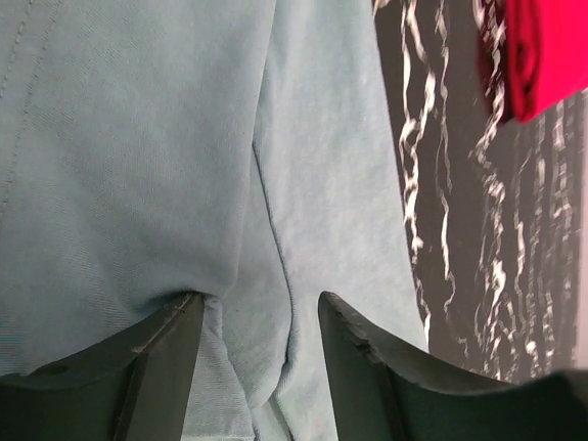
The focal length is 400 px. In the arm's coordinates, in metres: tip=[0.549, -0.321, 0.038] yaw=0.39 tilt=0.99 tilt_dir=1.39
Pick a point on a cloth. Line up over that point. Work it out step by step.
Cloth: at (545, 30)
Spot straight below the gripper: (236, 295)
Gap right in the image ≈ 0.272 m
Gap up in the image ≈ 0.176 m
Image right, in the arm's axes = (cos(yaw), sin(yaw)) = (cos(0.39), sin(0.39)) = (0.925, 0.380)
Image up, in the arm's axes = (-sin(yaw), cos(yaw)) = (-0.380, 0.925)
Move = gap right × image right + gap up × image up = 0.272 × (0.925, 0.380) + 0.176 × (-0.380, 0.925) = (0.185, 0.266) m
Goal = tip + move = (0.549, -0.321) + (0.185, 0.266) = (0.734, -0.055) m
Length of the move = √(0.185² + 0.266²) = 0.324 m
Lined up to begin with (within 0.02 m)? 0.324 ≥ 0.02, so no
